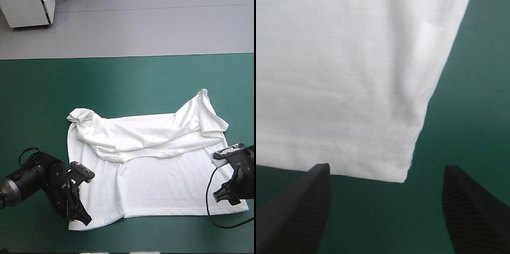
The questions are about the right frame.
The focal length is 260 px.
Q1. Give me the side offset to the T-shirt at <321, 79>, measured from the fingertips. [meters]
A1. left by 0.038 meters

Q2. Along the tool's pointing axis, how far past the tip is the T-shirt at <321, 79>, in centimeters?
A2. 4.6 centimeters

